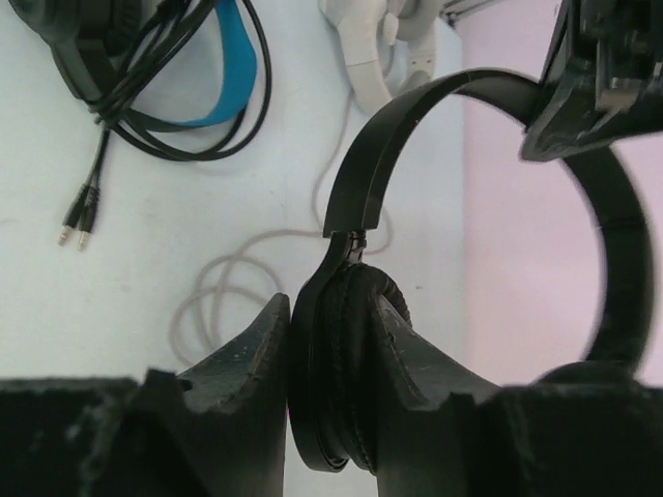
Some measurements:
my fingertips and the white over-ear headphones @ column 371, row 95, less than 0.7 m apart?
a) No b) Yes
b) Yes
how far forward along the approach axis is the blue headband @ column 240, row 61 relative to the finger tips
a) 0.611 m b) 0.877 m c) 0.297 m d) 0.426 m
c) 0.297 m
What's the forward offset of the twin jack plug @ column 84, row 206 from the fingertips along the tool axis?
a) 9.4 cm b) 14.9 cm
b) 14.9 cm
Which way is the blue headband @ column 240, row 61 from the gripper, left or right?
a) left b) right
a) left
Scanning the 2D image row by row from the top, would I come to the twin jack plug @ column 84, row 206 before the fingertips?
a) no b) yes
b) yes
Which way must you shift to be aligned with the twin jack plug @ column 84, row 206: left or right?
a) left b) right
a) left
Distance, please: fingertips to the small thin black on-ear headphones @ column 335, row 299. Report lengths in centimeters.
1.5 cm
